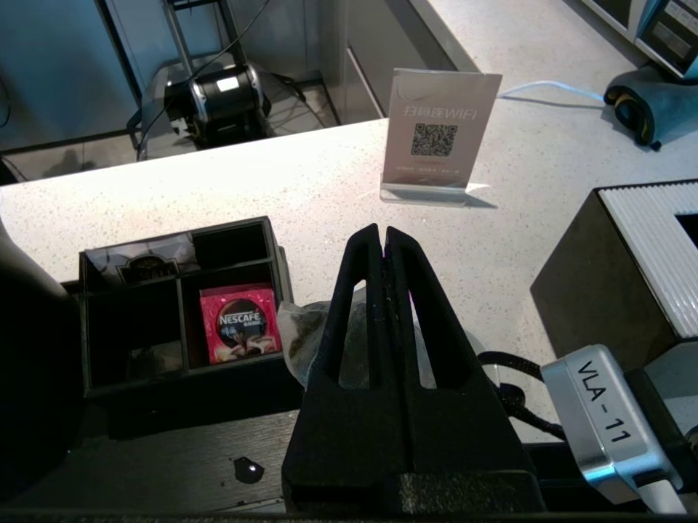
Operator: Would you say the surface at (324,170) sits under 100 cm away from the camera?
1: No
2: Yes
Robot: 2: Yes
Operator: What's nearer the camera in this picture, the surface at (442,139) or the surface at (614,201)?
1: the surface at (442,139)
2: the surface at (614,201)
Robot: 2: the surface at (614,201)
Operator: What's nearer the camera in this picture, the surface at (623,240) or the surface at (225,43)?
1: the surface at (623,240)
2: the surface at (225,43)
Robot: 1: the surface at (623,240)
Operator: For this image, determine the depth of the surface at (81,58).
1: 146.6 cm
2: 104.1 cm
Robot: 1: 146.6 cm
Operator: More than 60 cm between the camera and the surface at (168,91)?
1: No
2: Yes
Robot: 2: Yes
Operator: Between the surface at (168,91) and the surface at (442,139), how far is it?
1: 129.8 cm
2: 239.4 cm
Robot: 1: 129.8 cm
